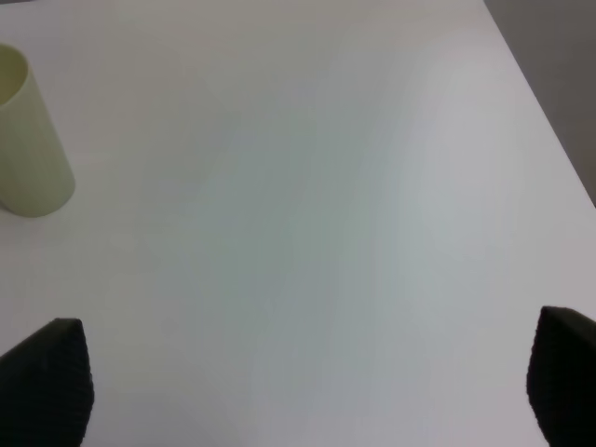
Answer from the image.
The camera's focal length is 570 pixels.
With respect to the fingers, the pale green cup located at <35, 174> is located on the left.
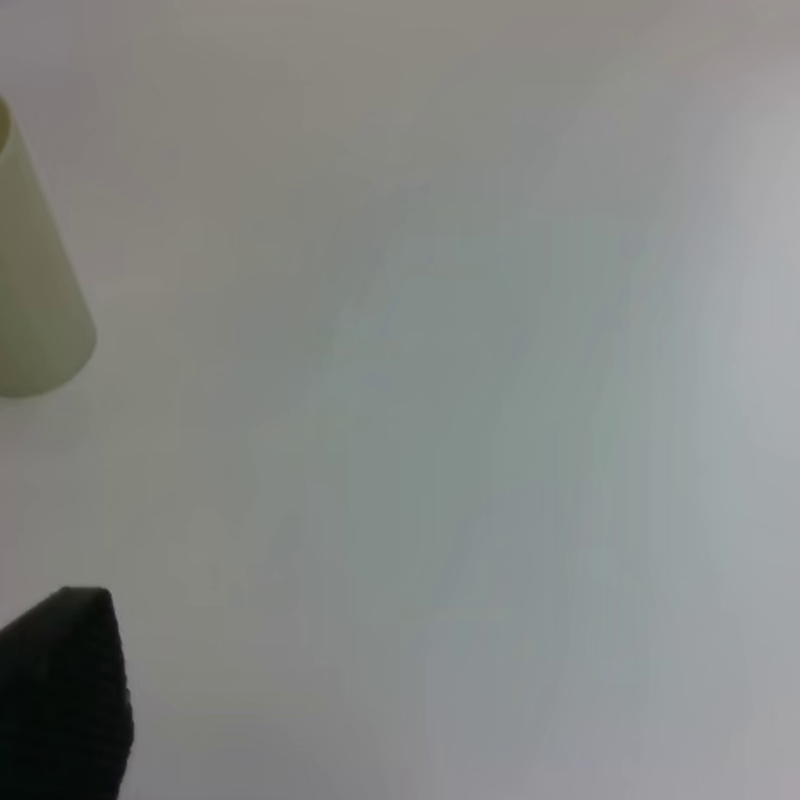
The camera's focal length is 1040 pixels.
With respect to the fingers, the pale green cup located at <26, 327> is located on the left.
